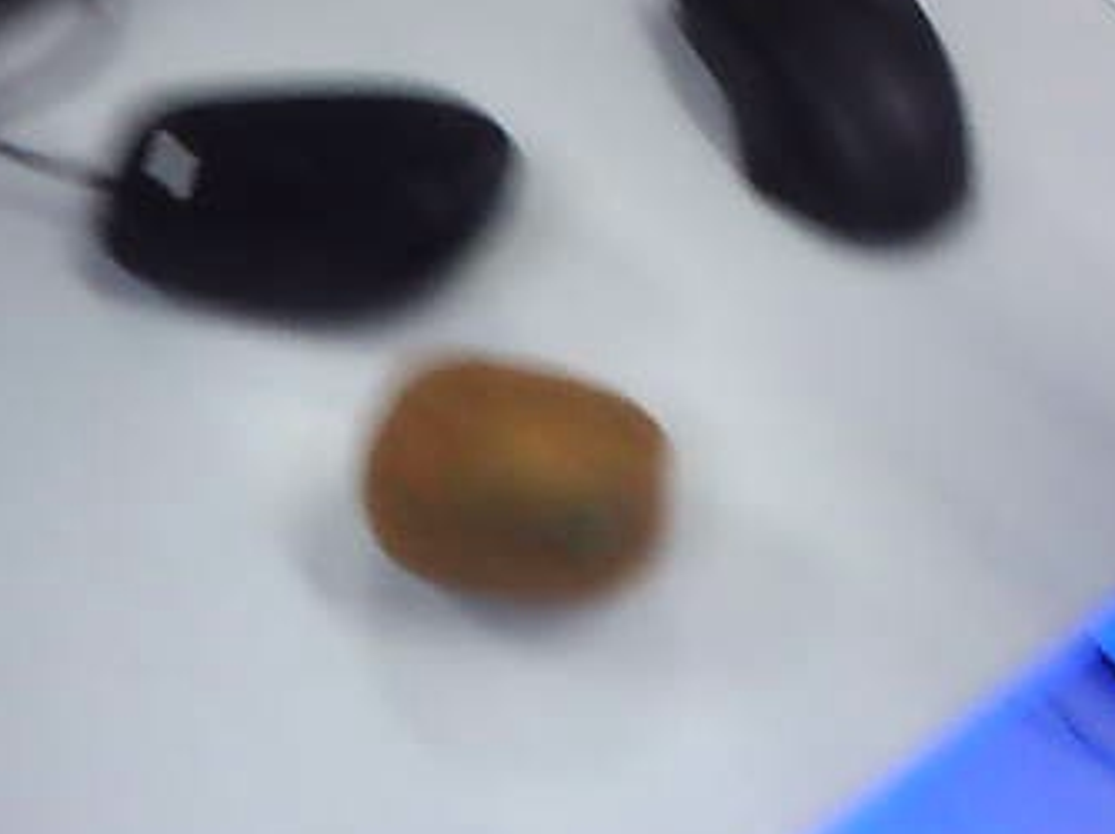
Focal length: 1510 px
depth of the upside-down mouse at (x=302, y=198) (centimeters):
37.6
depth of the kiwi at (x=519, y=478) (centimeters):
30.7
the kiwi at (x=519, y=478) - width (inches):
2.6
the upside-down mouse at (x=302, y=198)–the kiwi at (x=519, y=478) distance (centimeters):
10.9
